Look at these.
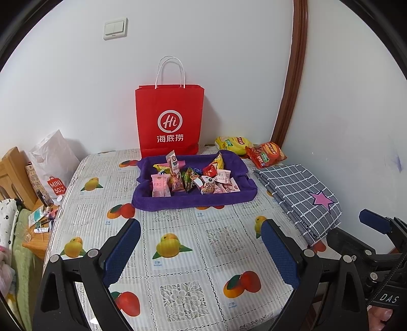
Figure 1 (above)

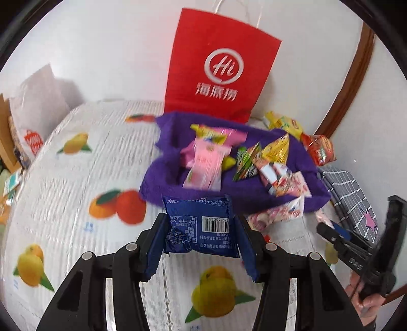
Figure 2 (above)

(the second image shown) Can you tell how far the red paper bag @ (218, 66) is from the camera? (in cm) It's 26 centimeters away.
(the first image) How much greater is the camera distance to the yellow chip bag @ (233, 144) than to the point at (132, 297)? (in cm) 44 centimeters more distance.
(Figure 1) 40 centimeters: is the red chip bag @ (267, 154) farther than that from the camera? Yes
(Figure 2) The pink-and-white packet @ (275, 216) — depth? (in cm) 20 centimeters.
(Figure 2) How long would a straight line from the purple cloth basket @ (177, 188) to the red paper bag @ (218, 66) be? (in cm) That's roughly 26 centimeters.
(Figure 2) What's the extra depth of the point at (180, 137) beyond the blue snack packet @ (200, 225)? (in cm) The point at (180, 137) is farther by 18 centimeters.
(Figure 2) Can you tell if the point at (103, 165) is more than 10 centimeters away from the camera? Yes
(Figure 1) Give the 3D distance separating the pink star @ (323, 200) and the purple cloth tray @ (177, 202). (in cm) Estimated: 49 centimeters.
